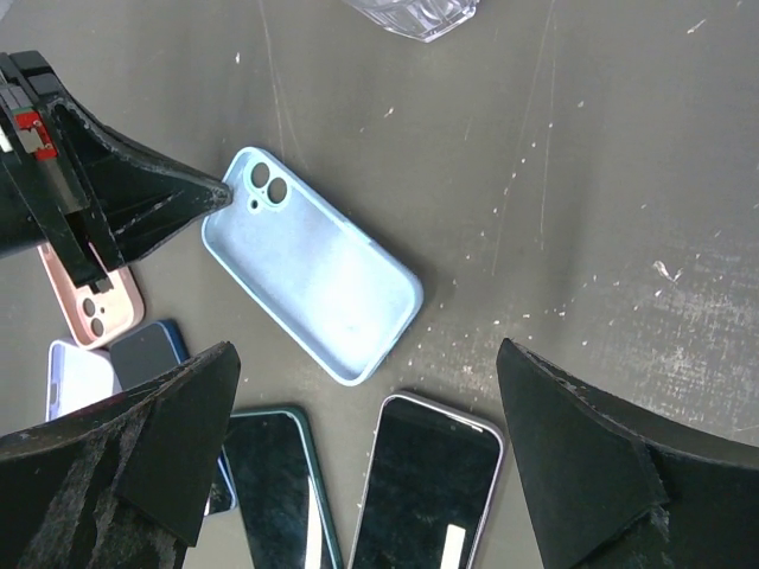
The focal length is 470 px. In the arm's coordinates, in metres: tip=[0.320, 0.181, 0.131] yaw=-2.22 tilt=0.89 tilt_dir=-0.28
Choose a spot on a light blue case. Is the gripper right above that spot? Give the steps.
Light blue case: at (325, 281)
Spot straight below the gripper: (456, 313)
Gap right in the image ~ -0.078 m
Gap up in the image ~ 0.016 m
Image right, in the arm's axes = (cos(yaw), sin(yaw)) = (cos(-2.22), sin(-2.22)) = (-0.605, -0.797)
Image up, in the arm's axes = (-sin(yaw), cos(yaw)) = (0.797, -0.605)
Move = gap right * image right + gap up * image up = -0.078 * (-0.605, -0.797) + 0.016 * (0.797, -0.605) = (0.060, 0.052) m
Target = tip + move = (0.320, 0.181) + (0.060, 0.052) = (0.380, 0.233) m
Length of the move = sqrt(0.060**2 + 0.052**2) = 0.079 m
Lined up (within 0.02 m)? 0.079 >= 0.02, so no
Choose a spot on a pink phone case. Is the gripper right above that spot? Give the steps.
Pink phone case: at (99, 319)
Spot straight below the gripper: (456, 313)
Gap right in the image ~ -0.291 m
Gap up in the image ~ -0.021 m
Image right, in the arm's axes = (cos(yaw), sin(yaw)) = (cos(-2.22), sin(-2.22)) = (-0.605, -0.797)
Image up, in the arm's axes = (-sin(yaw), cos(yaw)) = (0.797, -0.605)
Move = gap right * image right + gap up * image up = -0.291 * (-0.605, -0.797) + (-0.021) * (0.797, -0.605) = (0.159, 0.245) m
Target = tip + move = (0.320, 0.181) + (0.159, 0.245) = (0.479, 0.426) m
Length of the move = sqrt(0.159**2 + 0.245**2) = 0.292 m
Lined up (within 0.02 m)? 0.292 >= 0.02, so no
